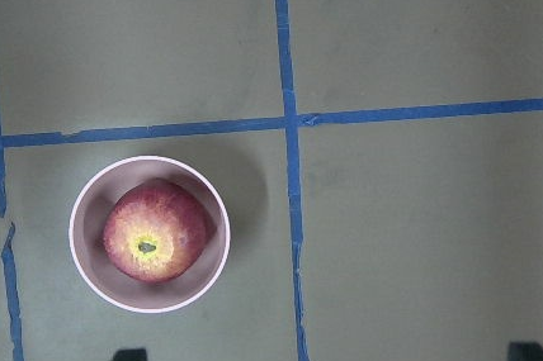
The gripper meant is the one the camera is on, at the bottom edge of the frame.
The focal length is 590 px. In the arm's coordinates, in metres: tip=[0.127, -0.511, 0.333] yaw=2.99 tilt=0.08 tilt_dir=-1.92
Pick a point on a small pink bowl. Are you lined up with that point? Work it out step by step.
Small pink bowl: at (138, 297)
Spot straight below the gripper: (292, 205)
Gap right in the picture ≈ -0.124 m
Gap up in the picture ≈ -0.067 m
Picture right, in the arm's axes = (cos(yaw), sin(yaw)) = (cos(2.99), sin(2.99)) = (-0.989, 0.151)
Picture up, in the arm's axes = (-sin(yaw), cos(yaw)) = (-0.151, -0.989)
Move = gap right * picture right + gap up * picture up = -0.124 * (-0.989, 0.151) + (-0.067) * (-0.151, -0.989) = (0.133, 0.048) m
Target = tip + move = (0.127, -0.511) + (0.133, 0.048) = (0.260, -0.463) m
Length of the move = sqrt(0.133^2 + 0.048^2) = 0.141 m
Lined up (within 0.02 m)? 0.141 >= 0.02, so no
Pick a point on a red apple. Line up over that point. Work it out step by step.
Red apple: at (155, 231)
Spot straight below the gripper: (292, 205)
Gap right in the picture ≈ -0.106 m
Gap up in the picture ≈ -0.011 m
Picture right, in the arm's axes = (cos(yaw), sin(yaw)) = (cos(2.99), sin(2.99)) = (-0.989, 0.151)
Picture up, in the arm's axes = (-sin(yaw), cos(yaw)) = (-0.151, -0.989)
Move = gap right * picture right + gap up * picture up = -0.106 * (-0.989, 0.151) + (-0.011) * (-0.151, -0.989) = (0.106, -0.005) m
Target = tip + move = (0.127, -0.511) + (0.106, -0.005) = (0.233, -0.516) m
Length of the move = sqrt(0.106^2 + (-0.005)^2) = 0.106 m
Lined up before moving (within 0.02 m)? 0.106 >= 0.02, so no
